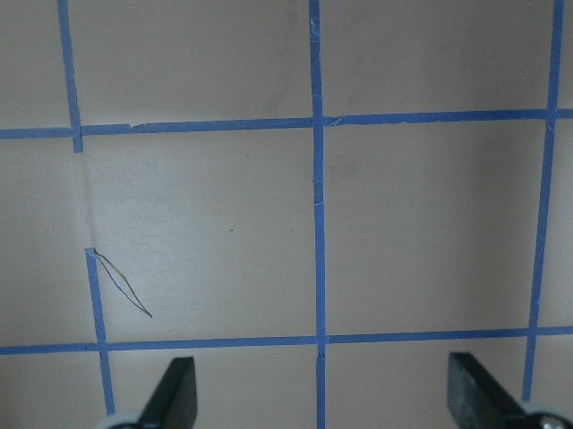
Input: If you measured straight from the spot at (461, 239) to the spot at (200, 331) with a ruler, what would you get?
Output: 0.304 m
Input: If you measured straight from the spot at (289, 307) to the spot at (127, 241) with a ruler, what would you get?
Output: 0.190 m
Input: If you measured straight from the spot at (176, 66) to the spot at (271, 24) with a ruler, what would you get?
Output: 0.102 m
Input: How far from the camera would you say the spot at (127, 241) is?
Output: 0.447 m
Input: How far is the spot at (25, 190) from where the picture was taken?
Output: 0.435 m
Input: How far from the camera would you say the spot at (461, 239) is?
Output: 0.449 m
